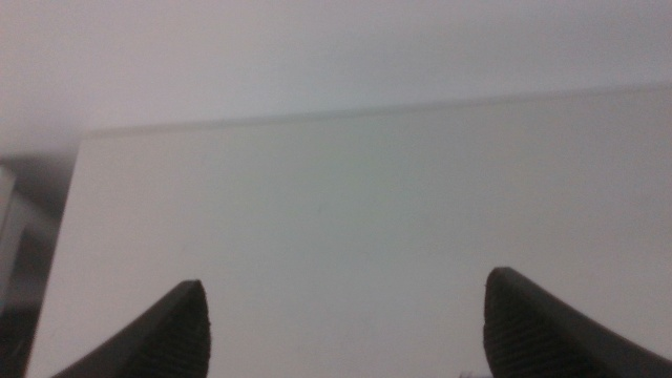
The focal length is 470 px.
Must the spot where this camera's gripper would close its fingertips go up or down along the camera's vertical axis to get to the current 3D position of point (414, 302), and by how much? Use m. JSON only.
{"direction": "down", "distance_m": 0.080}

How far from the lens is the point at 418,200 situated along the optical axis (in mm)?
520

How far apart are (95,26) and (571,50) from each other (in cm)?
47.9

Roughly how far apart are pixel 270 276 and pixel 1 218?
0.354 metres

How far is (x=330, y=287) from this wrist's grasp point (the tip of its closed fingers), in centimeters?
36.6

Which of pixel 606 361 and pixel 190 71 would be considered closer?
pixel 606 361

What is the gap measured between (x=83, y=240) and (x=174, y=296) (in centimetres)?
49.2

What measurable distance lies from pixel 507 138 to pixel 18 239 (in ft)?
2.039

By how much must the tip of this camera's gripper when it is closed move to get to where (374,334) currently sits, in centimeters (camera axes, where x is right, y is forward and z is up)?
(2.8, 33.2, -10.7)

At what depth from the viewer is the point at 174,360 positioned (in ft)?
0.314

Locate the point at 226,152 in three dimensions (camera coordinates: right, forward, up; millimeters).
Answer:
(-138, 571, 47)

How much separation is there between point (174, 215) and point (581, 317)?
50.2 centimetres

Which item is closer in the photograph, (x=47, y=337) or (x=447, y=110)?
(x=47, y=337)

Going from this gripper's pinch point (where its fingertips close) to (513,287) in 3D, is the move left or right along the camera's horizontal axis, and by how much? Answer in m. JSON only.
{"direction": "right", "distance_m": 0.034}

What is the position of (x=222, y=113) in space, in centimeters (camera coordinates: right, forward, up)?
(-14.2, 56.6, 9.2)

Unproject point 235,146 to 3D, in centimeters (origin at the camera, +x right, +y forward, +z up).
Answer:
(-12.8, 57.5, 5.5)

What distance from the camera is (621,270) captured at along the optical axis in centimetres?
46.4

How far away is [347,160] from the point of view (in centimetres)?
55.3

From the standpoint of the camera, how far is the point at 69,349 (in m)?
0.467

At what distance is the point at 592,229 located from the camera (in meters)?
0.487

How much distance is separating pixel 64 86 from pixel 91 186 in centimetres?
12.0

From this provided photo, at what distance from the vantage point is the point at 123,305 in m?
0.486

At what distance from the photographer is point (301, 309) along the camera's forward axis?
0.469 metres

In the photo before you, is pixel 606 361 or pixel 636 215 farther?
pixel 636 215

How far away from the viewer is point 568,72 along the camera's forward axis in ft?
1.781

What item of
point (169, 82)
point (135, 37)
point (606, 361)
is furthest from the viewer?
point (169, 82)

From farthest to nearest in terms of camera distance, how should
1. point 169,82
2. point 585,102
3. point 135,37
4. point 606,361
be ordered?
point 585,102 > point 169,82 > point 135,37 > point 606,361
